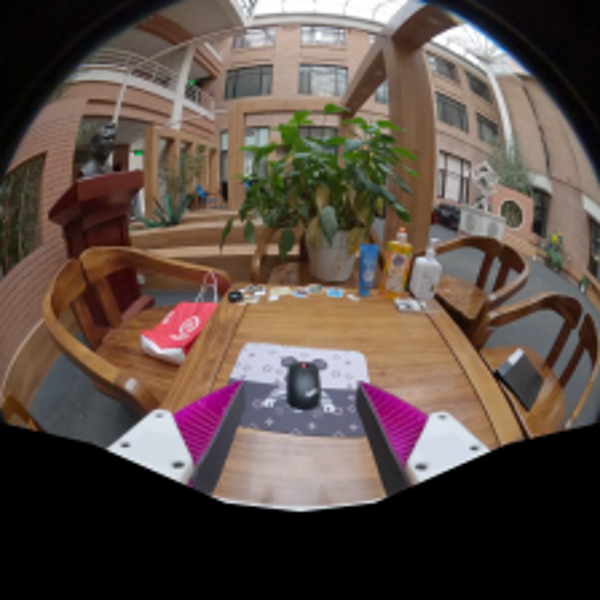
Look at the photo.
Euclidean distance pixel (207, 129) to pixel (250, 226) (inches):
262.6
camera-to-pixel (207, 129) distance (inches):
204.8
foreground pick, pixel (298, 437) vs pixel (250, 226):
pixel (298, 437)
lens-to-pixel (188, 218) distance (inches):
109.7
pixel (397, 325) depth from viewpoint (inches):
22.6
